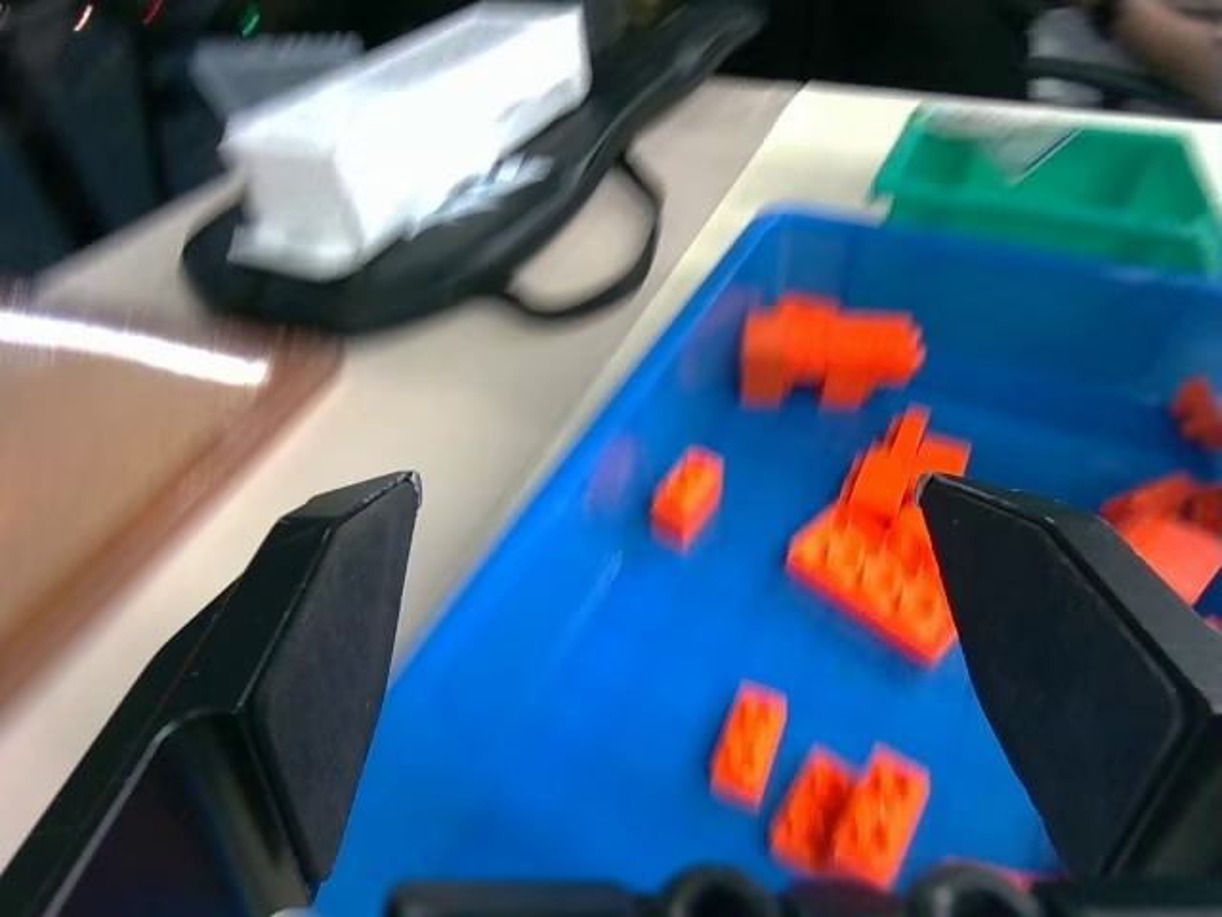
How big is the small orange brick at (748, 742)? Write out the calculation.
True size ≈ 3.4 cm
Edges: (729, 801), (767, 688)
Apparent size = √((767 − 729)² + (801 − 688)²) = 119 px
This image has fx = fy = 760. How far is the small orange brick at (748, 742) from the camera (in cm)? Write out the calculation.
Distance from the camera = focal length × true size / apparent size = 760 × 3.4 / 119 = 21.7 cm
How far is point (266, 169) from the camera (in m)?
0.382
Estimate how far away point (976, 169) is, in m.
0.415
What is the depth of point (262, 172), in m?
0.385
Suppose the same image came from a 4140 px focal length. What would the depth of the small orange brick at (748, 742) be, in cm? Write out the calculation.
Distance from the camera = focal length × true size / apparent size = 4140 × 3.4 / 119 = 118.3 cm
